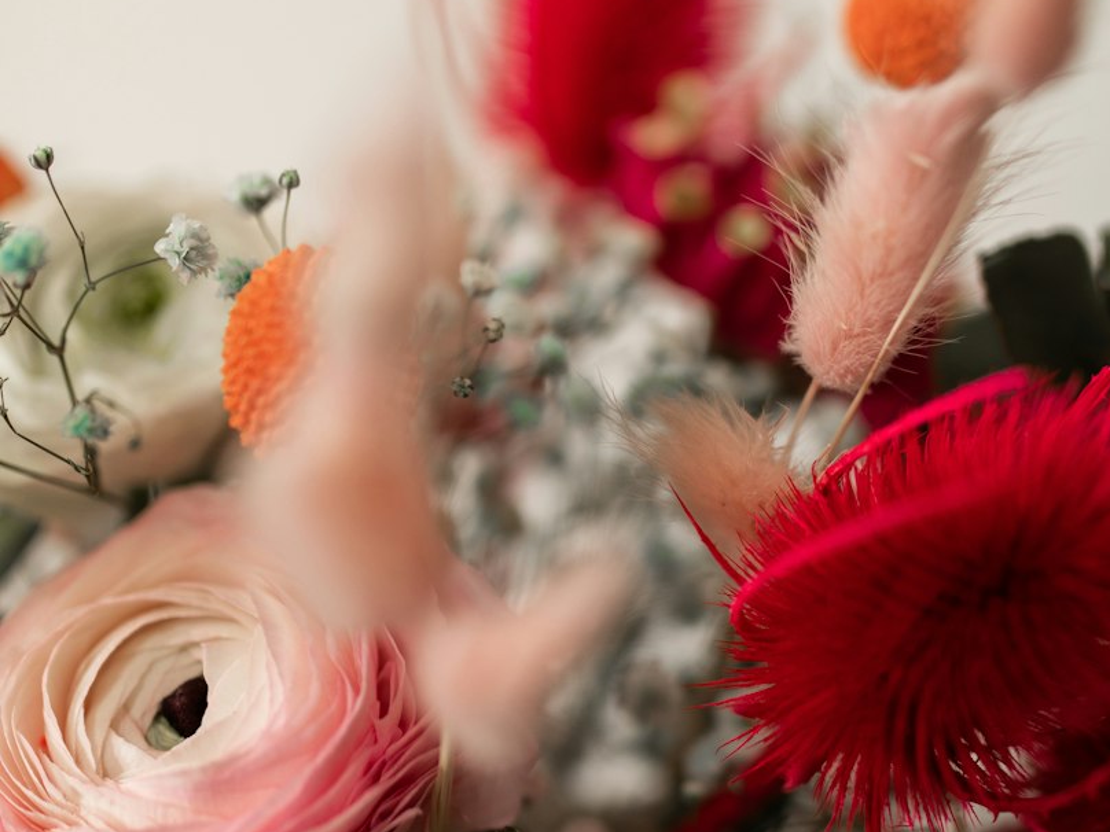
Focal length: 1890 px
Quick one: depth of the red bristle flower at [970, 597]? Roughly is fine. About 19 cm.
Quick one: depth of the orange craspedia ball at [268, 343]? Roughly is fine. About 21 cm.
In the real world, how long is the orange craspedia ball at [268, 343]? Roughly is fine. That's around 2 cm.
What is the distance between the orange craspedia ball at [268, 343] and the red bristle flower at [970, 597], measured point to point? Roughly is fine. ~8 cm
